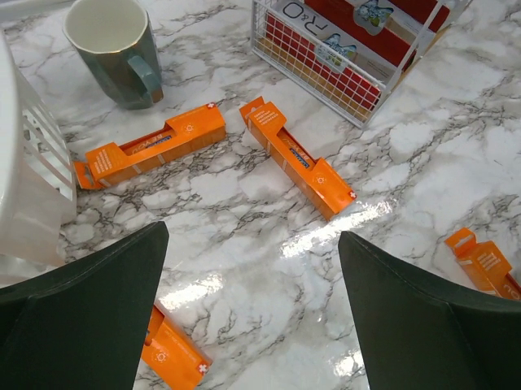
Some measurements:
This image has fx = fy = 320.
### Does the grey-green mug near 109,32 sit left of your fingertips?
yep

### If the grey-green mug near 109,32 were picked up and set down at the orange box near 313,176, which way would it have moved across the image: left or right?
right

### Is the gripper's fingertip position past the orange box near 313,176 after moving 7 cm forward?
nope

